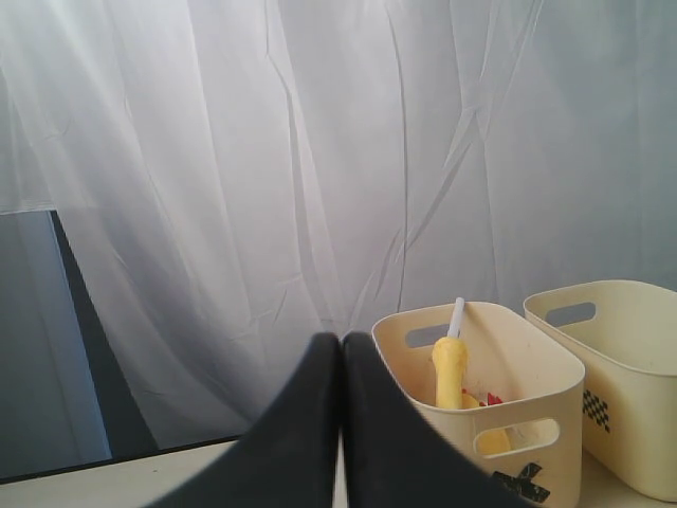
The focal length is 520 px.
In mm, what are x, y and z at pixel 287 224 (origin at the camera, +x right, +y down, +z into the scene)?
(-78, -8, 812)

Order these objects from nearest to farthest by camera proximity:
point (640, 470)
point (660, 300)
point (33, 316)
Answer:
point (640, 470)
point (660, 300)
point (33, 316)

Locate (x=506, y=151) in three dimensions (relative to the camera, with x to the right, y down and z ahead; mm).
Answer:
(264, -122, 816)

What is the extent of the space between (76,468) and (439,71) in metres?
0.753

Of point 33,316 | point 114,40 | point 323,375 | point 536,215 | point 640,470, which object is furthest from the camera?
point 33,316

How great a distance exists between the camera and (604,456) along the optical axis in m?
0.558

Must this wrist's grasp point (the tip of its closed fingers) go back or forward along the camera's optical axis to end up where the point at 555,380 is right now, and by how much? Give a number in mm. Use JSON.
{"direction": "forward", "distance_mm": 429}

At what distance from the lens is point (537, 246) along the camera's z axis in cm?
85.6

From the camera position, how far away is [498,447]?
0.541 m

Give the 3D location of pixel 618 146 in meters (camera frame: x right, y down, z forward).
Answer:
(0.444, -0.132, 0.831)

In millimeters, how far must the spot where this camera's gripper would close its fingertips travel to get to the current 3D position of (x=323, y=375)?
26

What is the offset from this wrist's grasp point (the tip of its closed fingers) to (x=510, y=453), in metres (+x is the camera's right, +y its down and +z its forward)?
(0.153, 0.167, 0.349)

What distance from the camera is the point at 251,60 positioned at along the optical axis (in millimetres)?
758

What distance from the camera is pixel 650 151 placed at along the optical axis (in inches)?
32.94

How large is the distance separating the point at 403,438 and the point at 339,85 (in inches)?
29.13

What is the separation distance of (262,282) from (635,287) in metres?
0.532

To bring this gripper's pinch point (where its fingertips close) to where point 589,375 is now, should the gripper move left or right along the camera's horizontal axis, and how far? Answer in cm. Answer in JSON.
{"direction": "right", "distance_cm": 26.0}

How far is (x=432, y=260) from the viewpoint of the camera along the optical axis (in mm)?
842

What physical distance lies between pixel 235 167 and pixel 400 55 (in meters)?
0.297

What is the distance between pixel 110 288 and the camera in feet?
2.941

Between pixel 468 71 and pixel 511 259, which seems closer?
pixel 468 71

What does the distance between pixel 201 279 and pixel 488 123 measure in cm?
51.3

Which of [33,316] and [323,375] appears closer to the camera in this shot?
[323,375]

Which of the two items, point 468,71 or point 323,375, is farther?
point 468,71

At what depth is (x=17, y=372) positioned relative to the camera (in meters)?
0.995

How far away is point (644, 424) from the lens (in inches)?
19.38

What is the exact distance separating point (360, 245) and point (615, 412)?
0.417 meters
